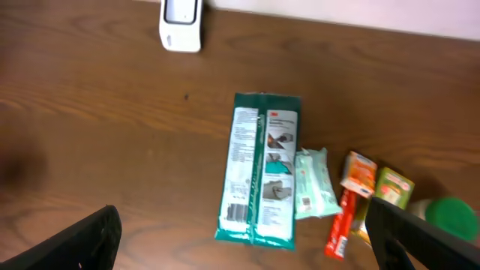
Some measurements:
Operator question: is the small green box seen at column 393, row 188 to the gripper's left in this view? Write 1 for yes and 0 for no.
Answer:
0
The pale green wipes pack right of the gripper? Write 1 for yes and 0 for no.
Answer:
1
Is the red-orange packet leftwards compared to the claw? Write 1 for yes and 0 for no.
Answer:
0
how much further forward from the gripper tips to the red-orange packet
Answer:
Approximately 0.28 m.
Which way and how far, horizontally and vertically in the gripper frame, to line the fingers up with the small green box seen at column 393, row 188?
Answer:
Right 0.28 m and down 0.20 m.
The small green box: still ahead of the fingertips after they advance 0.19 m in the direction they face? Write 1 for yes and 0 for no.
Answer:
1
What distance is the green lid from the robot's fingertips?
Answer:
Approximately 0.44 m.
